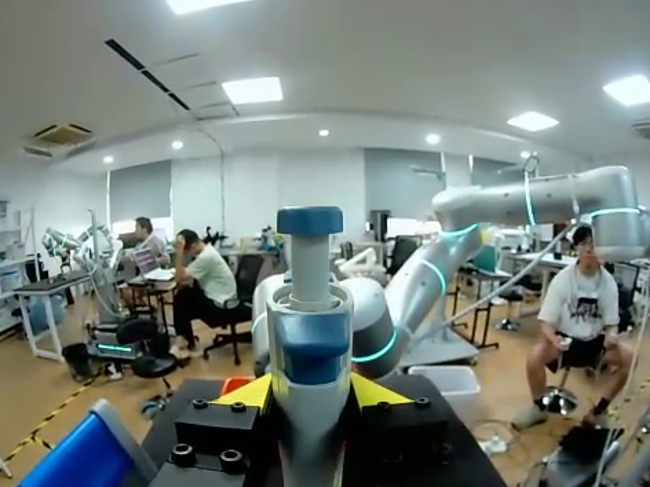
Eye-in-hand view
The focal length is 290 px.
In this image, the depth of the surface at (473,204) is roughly 60.5 centimeters.
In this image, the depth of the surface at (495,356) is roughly 218.3 centimeters.
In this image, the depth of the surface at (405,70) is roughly 244.7 centimeters.
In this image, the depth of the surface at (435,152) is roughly 549.3 centimeters.
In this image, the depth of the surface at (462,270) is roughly 254.5 centimeters.
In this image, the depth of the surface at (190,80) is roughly 231.2 centimeters.
